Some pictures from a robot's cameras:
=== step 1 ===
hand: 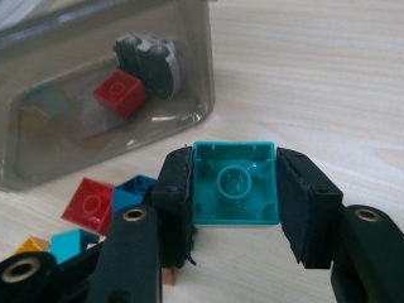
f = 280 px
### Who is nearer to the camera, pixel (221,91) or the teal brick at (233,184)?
The teal brick at (233,184).

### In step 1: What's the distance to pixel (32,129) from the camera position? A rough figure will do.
17 cm, roughly.

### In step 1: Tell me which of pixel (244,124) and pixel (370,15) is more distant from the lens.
It's pixel (370,15).

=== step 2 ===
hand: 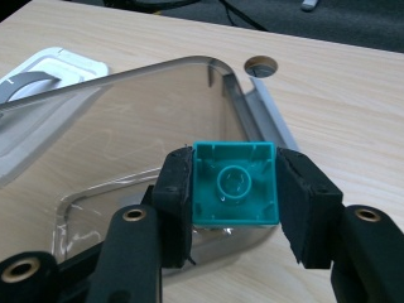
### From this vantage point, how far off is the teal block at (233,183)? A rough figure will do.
10 cm or so.

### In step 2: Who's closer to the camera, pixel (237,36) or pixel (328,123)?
Pixel (328,123) sits closer.

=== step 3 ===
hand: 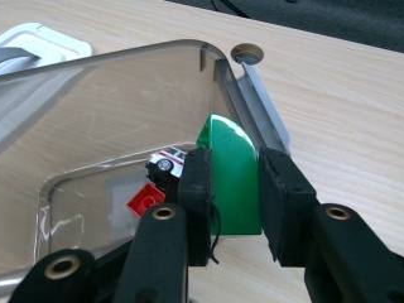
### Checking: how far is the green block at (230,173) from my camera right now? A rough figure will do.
Somewhere near 11 cm.

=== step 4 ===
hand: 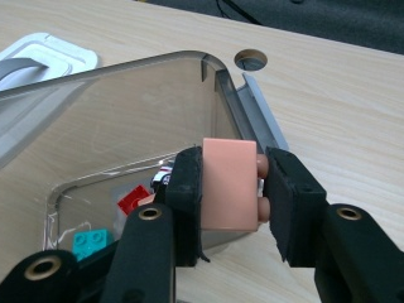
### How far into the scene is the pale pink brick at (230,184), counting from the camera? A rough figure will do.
Around 10 cm.

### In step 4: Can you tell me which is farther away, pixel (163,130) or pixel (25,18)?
Pixel (25,18), I'd say.

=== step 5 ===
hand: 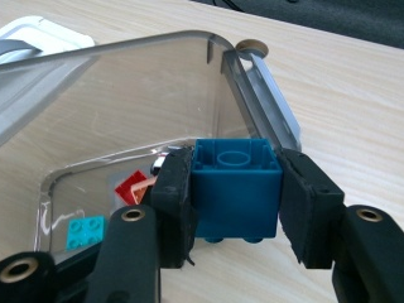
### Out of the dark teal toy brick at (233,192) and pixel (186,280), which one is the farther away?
The farther one is pixel (186,280).

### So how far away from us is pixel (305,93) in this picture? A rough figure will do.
Around 36 cm.

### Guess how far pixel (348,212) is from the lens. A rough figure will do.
7 cm from the camera.

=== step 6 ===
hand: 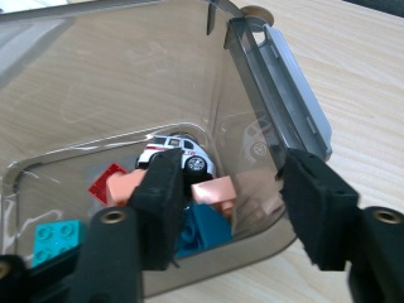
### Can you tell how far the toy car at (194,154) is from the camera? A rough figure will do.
Maybe 22 cm.

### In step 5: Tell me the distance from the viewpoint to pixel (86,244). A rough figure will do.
24 cm or so.

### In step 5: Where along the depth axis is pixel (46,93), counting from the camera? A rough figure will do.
Somewhere near 24 cm.

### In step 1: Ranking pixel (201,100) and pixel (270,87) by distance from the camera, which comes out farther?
Pixel (270,87).

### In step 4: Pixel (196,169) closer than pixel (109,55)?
Yes.

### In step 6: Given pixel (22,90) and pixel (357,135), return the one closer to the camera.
Pixel (22,90) is nearer the lens.

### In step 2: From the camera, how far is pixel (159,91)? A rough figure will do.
The camera is 25 cm from pixel (159,91).

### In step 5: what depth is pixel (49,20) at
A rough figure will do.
Estimated at 46 cm.

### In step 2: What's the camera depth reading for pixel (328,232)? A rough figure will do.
About 7 cm from the camera.

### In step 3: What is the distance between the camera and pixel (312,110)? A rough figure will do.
It's 35 cm away.

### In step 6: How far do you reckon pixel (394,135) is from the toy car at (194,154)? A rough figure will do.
It comes to 21 cm.

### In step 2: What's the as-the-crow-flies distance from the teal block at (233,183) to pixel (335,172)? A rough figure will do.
Around 24 cm, point to point.

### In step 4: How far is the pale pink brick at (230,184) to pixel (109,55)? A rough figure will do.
~41 cm

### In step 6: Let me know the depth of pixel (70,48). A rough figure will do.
Close to 19 cm.

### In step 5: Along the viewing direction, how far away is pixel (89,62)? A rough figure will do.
Roughly 23 cm.

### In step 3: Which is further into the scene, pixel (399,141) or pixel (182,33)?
Pixel (182,33) is the more distant one.

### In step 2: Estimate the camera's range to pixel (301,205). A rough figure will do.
Somewhere near 8 cm.

